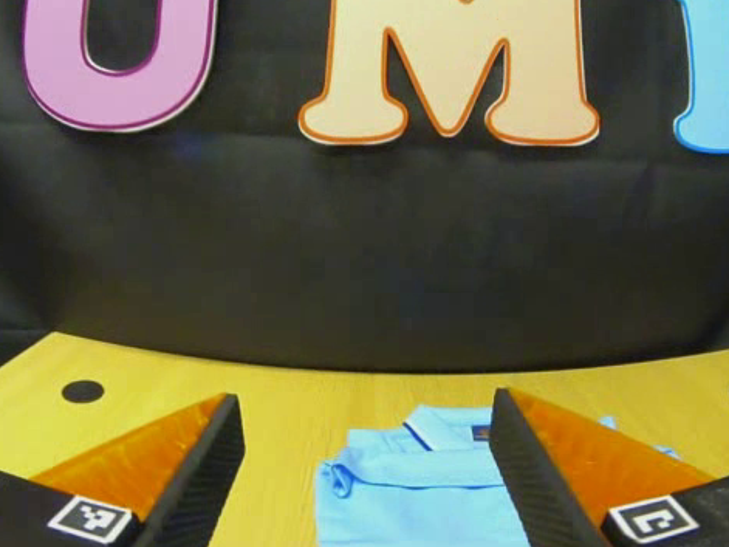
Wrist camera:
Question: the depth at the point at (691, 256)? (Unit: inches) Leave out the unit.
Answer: 21.8

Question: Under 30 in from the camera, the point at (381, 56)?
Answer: yes

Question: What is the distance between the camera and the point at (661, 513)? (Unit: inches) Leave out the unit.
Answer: 2.9

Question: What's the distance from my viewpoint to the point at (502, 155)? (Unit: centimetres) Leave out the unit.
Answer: 50.5

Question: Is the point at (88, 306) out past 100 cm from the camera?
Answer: no

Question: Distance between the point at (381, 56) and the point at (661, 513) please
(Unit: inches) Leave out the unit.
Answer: 19.6

